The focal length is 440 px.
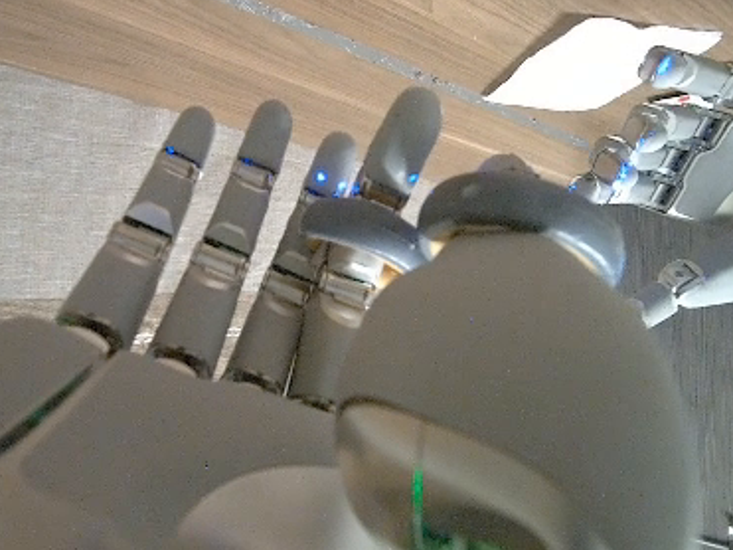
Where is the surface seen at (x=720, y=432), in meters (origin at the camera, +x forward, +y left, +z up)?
(1.649, -1.179, -0.492)

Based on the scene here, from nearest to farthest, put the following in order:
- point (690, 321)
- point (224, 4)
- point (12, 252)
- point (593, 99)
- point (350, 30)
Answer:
point (224, 4) < point (350, 30) < point (12, 252) < point (593, 99) < point (690, 321)

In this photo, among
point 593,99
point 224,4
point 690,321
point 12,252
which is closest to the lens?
point 224,4

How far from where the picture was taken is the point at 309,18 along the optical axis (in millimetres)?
395

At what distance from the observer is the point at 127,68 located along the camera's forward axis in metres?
0.472

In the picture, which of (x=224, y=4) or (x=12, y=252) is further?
(x=12, y=252)

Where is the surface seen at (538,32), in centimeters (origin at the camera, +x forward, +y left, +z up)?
(42.6, -15.4, 20.5)

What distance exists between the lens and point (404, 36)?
426 millimetres

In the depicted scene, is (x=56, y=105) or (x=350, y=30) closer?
(x=350, y=30)

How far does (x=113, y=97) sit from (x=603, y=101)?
0.600m

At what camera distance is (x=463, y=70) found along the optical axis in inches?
19.21

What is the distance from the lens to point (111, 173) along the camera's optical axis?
1.735 ft

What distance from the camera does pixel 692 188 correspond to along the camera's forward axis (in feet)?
0.998

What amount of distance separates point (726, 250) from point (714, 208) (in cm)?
2.5

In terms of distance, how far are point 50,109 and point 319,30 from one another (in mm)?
346

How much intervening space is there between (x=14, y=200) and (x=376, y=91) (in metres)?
0.441

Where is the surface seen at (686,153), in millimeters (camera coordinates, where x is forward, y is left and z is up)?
(297, -193, 69)

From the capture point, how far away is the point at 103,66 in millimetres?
466

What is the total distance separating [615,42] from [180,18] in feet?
1.311

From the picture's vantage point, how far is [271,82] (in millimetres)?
508

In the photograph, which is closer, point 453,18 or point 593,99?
point 453,18

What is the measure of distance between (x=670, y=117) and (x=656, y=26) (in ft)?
0.667

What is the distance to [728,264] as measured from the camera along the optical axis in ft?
0.994
